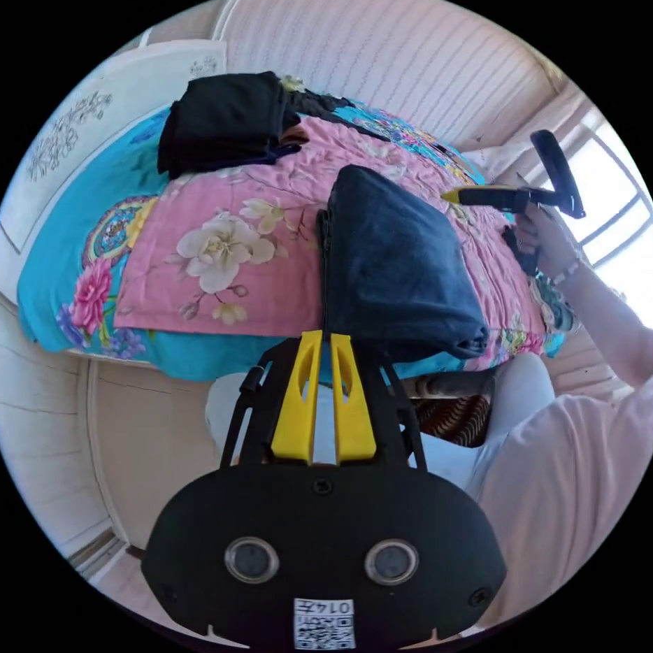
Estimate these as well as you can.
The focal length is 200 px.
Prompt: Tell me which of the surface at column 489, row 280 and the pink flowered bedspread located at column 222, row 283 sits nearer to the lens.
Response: The pink flowered bedspread located at column 222, row 283.

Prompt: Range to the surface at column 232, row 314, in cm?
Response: 28.4 centimeters.

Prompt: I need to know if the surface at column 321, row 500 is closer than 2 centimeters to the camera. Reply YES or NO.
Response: NO.

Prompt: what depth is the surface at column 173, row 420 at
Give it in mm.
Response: 715 millimeters.

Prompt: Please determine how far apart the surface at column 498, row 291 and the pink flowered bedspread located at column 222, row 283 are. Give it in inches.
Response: 30.7 inches.

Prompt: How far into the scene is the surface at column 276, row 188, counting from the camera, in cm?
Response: 35.8 centimeters.

